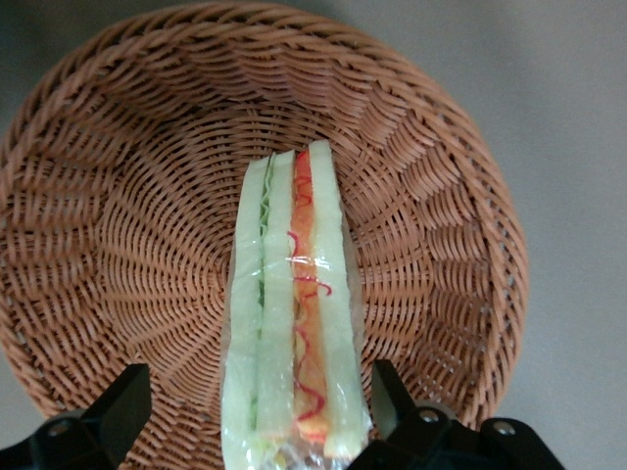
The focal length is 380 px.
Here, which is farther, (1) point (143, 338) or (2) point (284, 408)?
(1) point (143, 338)

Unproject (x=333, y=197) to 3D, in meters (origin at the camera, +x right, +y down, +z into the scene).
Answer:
(0.008, -0.020, 0.176)

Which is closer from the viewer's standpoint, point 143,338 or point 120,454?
point 120,454

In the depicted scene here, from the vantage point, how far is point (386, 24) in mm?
213

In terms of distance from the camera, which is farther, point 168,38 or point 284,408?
point 168,38

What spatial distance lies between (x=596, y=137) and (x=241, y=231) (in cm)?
20.6

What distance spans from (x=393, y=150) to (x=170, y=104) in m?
0.126

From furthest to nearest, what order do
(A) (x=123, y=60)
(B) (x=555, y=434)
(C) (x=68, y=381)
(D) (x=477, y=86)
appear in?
(B) (x=555, y=434) > (C) (x=68, y=381) > (D) (x=477, y=86) > (A) (x=123, y=60)

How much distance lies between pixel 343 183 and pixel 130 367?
5.60 inches

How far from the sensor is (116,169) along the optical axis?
0.770 ft

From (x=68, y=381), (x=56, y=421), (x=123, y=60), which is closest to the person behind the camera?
(x=56, y=421)

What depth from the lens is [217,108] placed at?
218mm

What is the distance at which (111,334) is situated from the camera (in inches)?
10.08

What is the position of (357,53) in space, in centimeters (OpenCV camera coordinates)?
(1.8, -8.2, 16.5)

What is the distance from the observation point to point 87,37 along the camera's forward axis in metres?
0.231

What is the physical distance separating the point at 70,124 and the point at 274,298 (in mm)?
149

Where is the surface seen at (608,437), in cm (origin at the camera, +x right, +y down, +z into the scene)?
(19.9, 13.4, 25.8)

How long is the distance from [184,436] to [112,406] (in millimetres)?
168

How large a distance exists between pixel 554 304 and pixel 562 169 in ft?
0.277

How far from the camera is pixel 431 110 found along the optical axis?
168mm

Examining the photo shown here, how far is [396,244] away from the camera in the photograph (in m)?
0.224

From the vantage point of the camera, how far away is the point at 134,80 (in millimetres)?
191

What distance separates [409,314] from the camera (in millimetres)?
233
